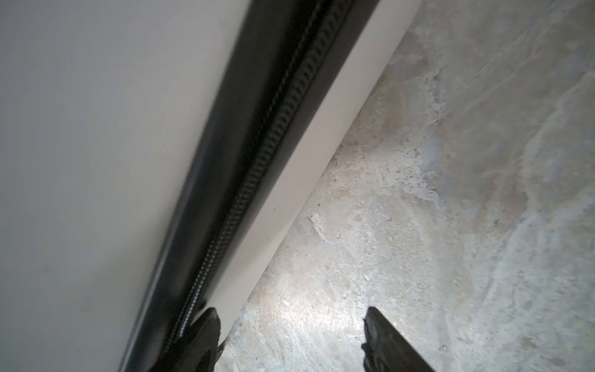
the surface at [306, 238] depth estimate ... 180 millimetres
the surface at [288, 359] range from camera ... 201 millimetres
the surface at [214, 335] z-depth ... 84 millimetres
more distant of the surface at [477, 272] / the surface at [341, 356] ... The surface at [341, 356]
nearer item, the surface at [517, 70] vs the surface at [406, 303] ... The surface at [517, 70]
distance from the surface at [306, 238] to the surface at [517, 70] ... 159 millimetres
